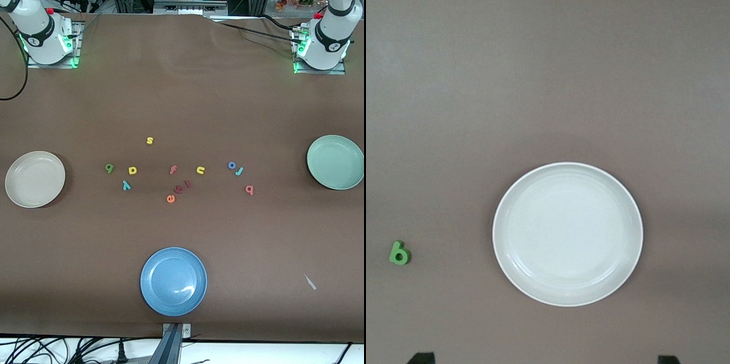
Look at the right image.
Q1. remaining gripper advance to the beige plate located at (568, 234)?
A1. About 0.357 m.

